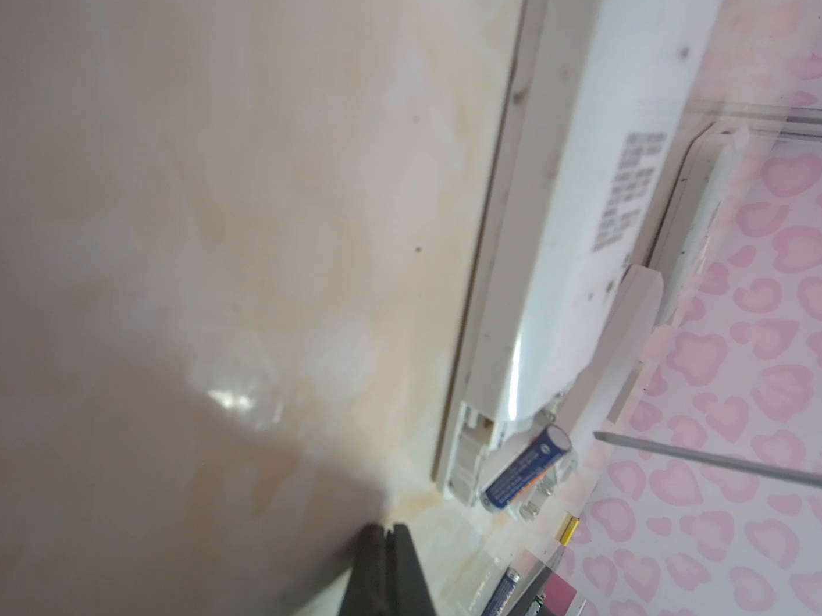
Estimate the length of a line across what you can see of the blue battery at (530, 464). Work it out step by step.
Real span ≈ 3.1 cm
Endpoints: (489, 507), (564, 431)
Span in pixels = √((564 − 489)² + (507 − 431)²) = 107 px
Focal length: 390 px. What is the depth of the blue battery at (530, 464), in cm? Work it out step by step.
Depth = focal length × real span / span in pixels = 390 × 3.1 / 107 = 11.3 cm
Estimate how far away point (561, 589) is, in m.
0.63
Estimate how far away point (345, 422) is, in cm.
7.0
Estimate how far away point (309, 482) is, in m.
0.07
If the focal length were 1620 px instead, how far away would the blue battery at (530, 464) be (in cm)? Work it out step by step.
Depth = focal length × real span / span in pixels = 1620 × 3.1 / 107 = 46.9 cm
